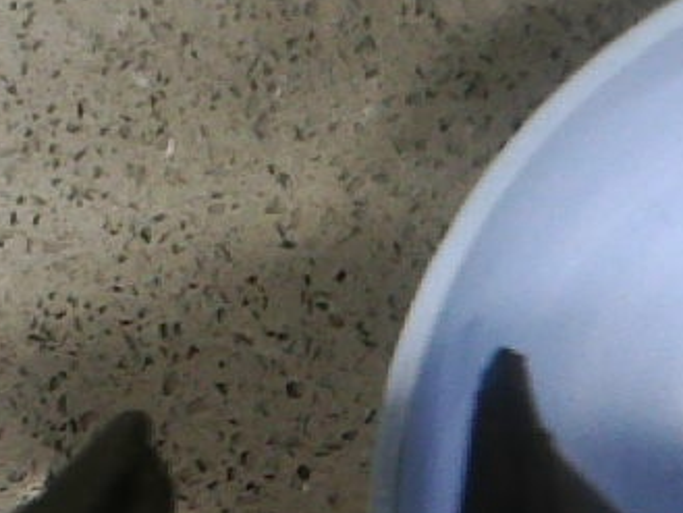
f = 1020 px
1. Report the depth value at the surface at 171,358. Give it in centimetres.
16.7cm
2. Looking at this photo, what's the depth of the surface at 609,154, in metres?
0.133m
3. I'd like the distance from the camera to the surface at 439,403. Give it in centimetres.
12.4cm
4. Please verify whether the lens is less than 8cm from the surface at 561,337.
nope
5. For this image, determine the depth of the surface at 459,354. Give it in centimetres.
13.0cm
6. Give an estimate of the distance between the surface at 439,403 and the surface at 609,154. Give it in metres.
0.040m
